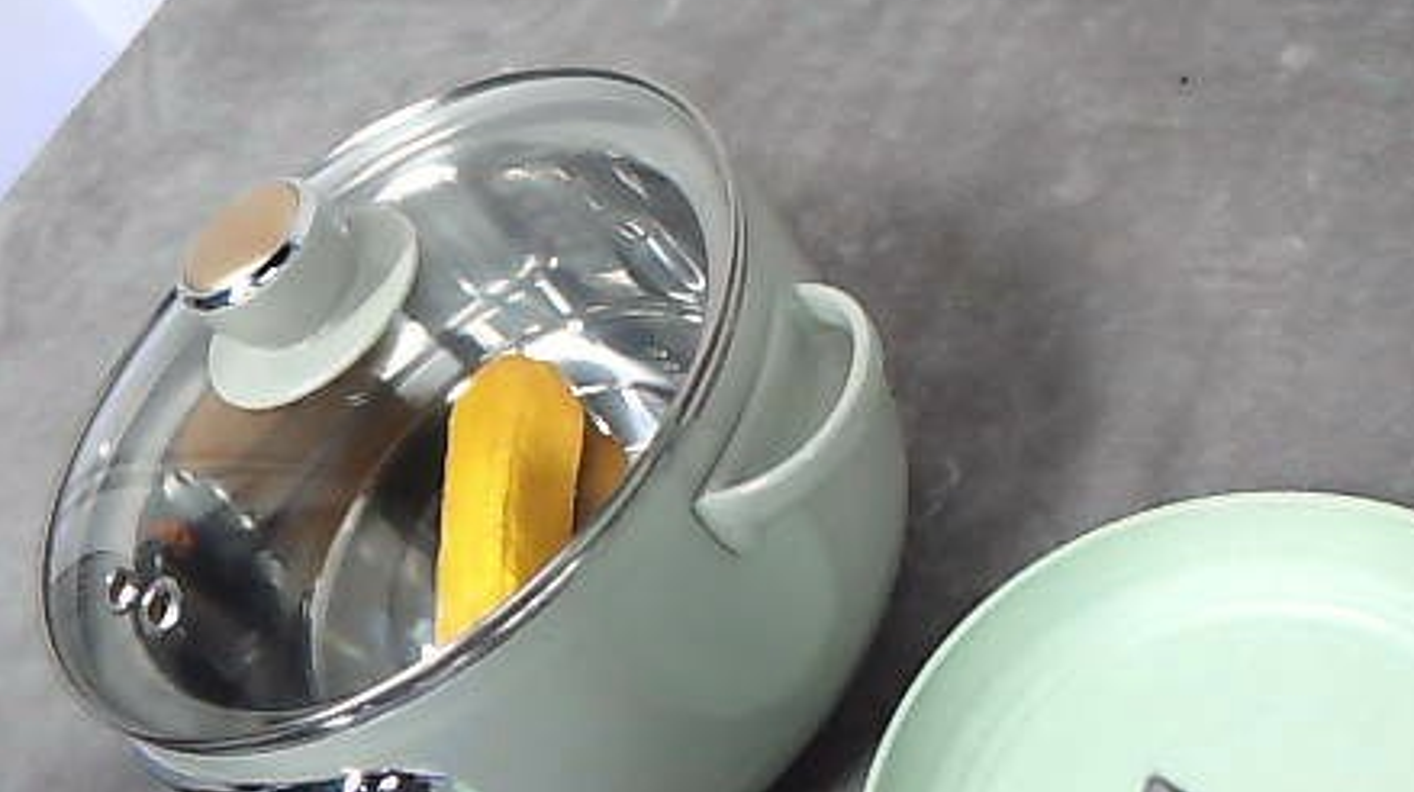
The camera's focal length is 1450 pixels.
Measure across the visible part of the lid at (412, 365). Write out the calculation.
Actual size ~ 23.2 cm
Edges: (139, 735), (626, 78)
Size in pixels = sqrt((626 - 139)**2 + (735 - 78)**2) = 818 px
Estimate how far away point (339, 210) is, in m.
0.391
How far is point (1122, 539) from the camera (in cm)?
41.2
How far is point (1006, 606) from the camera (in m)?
0.418
